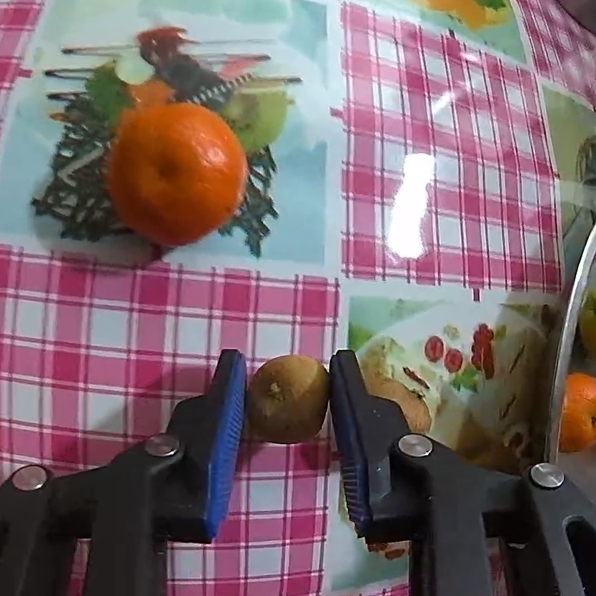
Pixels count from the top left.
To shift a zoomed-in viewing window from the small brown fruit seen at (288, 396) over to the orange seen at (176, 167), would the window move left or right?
Left
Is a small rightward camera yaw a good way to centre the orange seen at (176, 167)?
No
